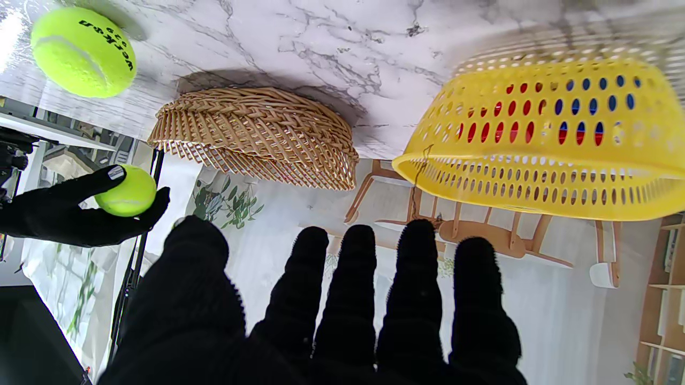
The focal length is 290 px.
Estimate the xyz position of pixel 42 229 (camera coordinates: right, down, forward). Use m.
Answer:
(-0.313, 0.027, 0.306)

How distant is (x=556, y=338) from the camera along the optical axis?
57.5cm

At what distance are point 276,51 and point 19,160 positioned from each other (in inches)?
12.81

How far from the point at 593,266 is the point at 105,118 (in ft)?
3.65

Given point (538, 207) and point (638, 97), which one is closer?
point (638, 97)

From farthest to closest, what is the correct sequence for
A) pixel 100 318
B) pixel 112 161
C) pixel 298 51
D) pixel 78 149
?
pixel 78 149
pixel 112 161
pixel 100 318
pixel 298 51

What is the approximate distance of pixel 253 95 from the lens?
0.29 m

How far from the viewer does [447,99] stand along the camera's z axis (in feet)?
0.60

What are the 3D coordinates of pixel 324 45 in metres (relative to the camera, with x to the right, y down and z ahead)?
(-0.009, -0.112, 0.204)

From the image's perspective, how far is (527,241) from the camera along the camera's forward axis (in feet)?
2.05

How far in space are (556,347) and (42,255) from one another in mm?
3187

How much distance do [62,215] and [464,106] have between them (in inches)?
15.75

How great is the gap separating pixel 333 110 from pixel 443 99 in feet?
0.51

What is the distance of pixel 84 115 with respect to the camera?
2.241ft

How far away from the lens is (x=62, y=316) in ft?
5.93

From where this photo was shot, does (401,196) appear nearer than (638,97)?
No

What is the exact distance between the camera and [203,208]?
108.2cm

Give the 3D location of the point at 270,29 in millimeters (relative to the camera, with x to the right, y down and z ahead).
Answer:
(-45, -120, 199)

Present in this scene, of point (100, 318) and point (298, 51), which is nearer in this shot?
point (298, 51)

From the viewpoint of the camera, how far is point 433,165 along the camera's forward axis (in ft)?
0.89

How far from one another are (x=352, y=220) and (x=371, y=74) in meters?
0.57

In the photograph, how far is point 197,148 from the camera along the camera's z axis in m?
0.48

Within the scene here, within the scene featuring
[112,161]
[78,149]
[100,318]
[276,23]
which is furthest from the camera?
[78,149]
